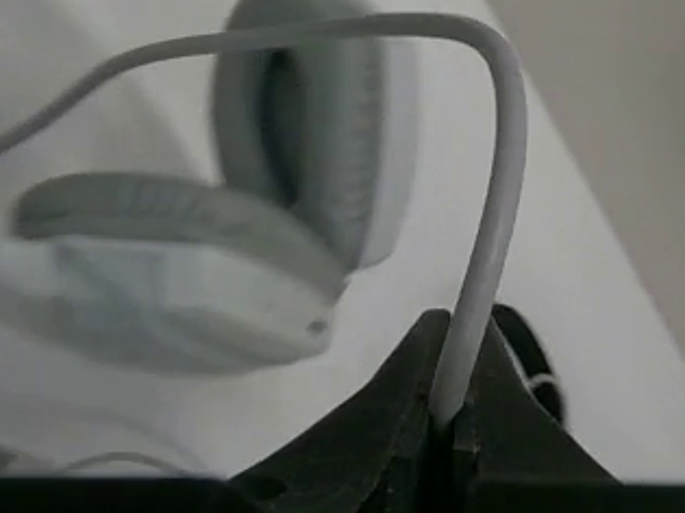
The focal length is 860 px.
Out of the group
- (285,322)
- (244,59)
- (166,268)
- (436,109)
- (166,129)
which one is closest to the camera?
(166,268)

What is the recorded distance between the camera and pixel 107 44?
490 mm

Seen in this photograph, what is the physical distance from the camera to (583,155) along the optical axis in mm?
742

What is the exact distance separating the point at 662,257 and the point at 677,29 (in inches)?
8.93

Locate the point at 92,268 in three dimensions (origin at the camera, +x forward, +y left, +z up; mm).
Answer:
(271, 73, -3)

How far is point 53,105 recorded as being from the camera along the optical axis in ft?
1.484

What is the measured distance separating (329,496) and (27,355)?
39.2 cm

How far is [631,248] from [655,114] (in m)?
0.149

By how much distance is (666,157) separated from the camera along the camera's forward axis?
27.03 inches

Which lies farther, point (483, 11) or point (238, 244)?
point (483, 11)

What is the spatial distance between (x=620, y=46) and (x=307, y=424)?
1.254ft

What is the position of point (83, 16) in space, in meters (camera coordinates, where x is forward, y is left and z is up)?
(0.484, 0.138, 0.130)

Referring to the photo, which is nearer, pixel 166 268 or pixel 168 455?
pixel 166 268

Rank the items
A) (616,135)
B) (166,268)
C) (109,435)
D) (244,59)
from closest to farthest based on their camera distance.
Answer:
(166,268) → (244,59) → (109,435) → (616,135)

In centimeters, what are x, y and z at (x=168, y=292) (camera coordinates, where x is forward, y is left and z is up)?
(27.5, 5.2, -1.1)

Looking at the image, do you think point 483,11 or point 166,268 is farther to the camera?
point 483,11

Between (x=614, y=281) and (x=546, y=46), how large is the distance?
0.727ft

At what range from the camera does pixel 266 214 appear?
29.7cm

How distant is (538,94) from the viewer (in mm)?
732

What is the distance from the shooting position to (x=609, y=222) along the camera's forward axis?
0.767m

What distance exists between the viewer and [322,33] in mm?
297

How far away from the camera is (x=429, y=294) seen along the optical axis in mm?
609

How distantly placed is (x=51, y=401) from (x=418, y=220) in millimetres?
276
